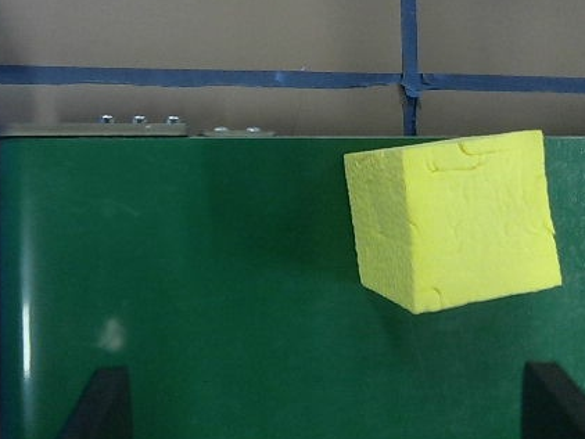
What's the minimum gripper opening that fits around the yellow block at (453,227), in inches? 2.1 inches
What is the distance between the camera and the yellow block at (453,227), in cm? 21.7 centimetres
